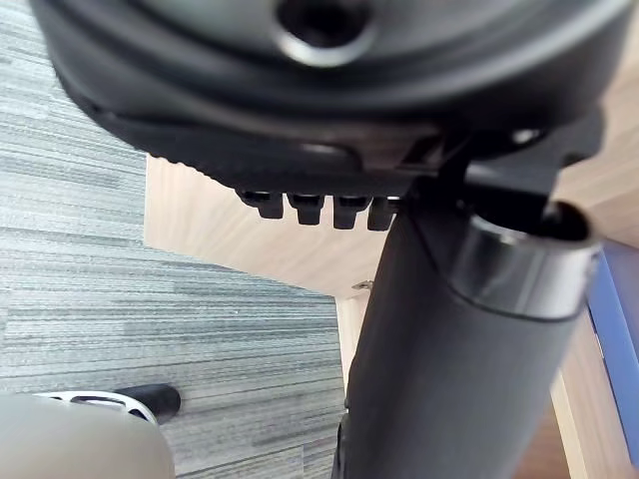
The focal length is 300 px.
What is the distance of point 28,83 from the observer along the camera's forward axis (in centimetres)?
55.1

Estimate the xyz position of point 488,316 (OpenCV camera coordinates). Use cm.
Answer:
(2.3, 0.9, 4.4)

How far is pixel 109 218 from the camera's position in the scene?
1.837 ft

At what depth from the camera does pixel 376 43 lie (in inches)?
1.47

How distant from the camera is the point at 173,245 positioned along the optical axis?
51.9cm

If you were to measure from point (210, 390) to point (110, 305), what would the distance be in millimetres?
236

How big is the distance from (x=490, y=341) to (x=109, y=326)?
0.64 metres

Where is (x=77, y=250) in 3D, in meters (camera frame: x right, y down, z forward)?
(-0.450, -0.007, 0.522)

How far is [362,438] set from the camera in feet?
0.21

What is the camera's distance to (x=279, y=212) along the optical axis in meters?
0.13

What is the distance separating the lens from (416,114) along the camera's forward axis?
0.04 meters

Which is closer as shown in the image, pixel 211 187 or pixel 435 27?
pixel 435 27

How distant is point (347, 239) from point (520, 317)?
0.39 meters

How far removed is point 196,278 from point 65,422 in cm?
48.2

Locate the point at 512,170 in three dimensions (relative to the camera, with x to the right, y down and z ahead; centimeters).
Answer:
(2.8, -1.3, 4.6)

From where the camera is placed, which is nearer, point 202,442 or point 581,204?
point 581,204

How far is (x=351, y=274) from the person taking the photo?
1.865 feet

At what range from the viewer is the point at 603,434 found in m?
0.35

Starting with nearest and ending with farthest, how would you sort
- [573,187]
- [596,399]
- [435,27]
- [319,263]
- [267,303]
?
1. [435,27]
2. [573,187]
3. [596,399]
4. [319,263]
5. [267,303]

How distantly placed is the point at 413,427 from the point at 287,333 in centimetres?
64.6

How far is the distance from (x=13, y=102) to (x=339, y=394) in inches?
34.53

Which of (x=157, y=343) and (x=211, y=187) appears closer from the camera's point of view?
(x=211, y=187)

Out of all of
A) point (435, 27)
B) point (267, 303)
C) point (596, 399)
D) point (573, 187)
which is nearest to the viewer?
point (435, 27)
